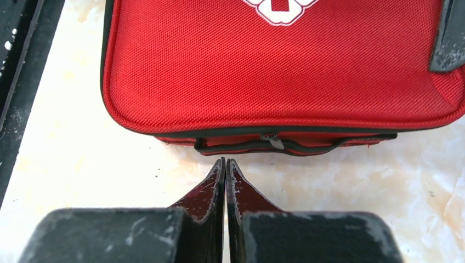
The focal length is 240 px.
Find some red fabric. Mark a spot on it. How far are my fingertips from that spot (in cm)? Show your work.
Where the fingertips would meet: pixel (226, 165), depth ≈ 14.9 cm
Red fabric: pixel (209, 69), depth ≈ 16.0 cm
Ahead = object depth − fingertip depth = 16.0 − 14.9 = 1.1 cm
Right of the fingertips ≈ -1.2 cm
Down from the fingertips ≈ -6.3 cm
Distance = √(ahead² + right² + down²) = √(1.1² + (-1.2)² + (-6.3)²) = 6.5 cm
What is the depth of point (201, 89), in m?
0.156
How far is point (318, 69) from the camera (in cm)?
16.3
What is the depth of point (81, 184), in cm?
24.0
